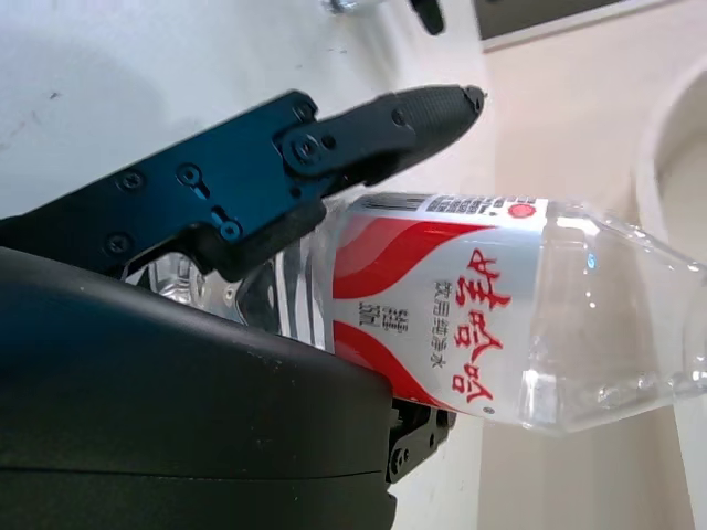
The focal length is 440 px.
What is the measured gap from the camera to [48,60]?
5.07 inches

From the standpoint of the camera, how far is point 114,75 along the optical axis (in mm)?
147

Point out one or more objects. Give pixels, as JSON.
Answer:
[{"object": "label", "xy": [442, 299]}]

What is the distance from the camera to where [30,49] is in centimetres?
12.5

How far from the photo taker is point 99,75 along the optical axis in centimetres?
14.3
